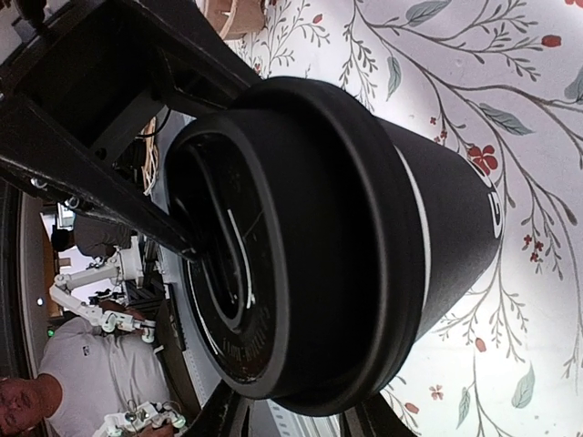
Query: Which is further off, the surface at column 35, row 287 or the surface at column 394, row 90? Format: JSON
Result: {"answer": "surface at column 35, row 287"}
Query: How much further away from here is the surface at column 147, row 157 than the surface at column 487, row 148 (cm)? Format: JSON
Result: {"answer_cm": 62.7}
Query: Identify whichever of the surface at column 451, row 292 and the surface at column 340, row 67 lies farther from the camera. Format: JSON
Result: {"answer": "surface at column 340, row 67"}
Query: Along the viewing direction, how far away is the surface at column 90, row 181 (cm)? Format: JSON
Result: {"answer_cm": 7.2}
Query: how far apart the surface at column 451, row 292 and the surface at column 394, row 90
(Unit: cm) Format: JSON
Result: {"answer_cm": 12.9}
